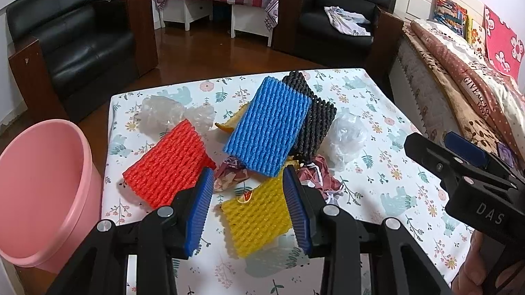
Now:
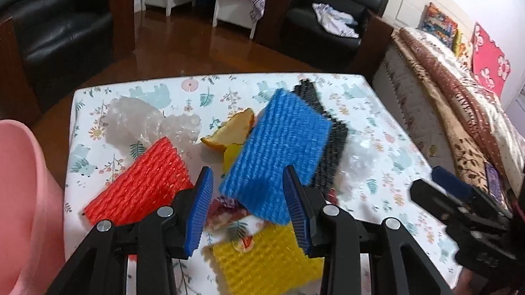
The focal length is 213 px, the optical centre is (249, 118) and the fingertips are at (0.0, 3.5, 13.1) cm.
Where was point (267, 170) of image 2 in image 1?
[257, 134]
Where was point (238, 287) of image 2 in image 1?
[239, 235]
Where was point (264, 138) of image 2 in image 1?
[254, 112]
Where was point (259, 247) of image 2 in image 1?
[256, 198]
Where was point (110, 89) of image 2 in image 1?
[141, 93]
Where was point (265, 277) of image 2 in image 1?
[260, 223]
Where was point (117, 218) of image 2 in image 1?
[142, 186]
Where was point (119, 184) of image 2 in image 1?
[144, 161]
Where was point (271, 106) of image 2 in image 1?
[260, 89]
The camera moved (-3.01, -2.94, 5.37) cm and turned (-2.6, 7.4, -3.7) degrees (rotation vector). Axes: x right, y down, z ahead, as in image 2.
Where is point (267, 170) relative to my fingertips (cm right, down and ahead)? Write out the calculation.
In image 1: (257, 134)
Lens distortion: small
With the camera's turn undone = (257, 134) rotated by (2.6, -7.4, 3.7) degrees = (229, 124)
Shift in y = 124 - 170 = -46 px
Pixels from centre = 124 - 118 = 6 px
Depth = (focal length * move down - pixels from centre * move ahead) / shift = (213 * (-2.94) - 6 * 5.37) / (-46) = (-626.22 - 32.22) / (-46) = -658.44 / (-46) = 14.3 cm
Right of the camera = (x - centre x) * depth / focal length = (267 - 249) * 14.3 / 213 = 1.2 cm
Down from the camera = (y - centre y) * depth / focal length = (170 - 118) * 14.3 / 213 = 3.5 cm
Offset = (right, down, depth) - fingertips = (1.2, 3.5, 14.3) - (0.0, 3.5, 13.1) = (1.2, 0.0, 1.2) cm
Between the fingers? maybe
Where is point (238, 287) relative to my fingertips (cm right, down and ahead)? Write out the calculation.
In image 1: (239, 235)
Lens distortion: too large to triangulate
Estimated depth ~ 12.1 cm
Right of the camera ~ -0.8 cm
Down from the camera ~ 12.7 cm
Offset = (right, down, depth) - fingertips = (-0.8, 12.7, 12.1) - (0.0, 3.5, 13.1) = (-0.8, 9.2, -1.0) cm
Between the fingers? no
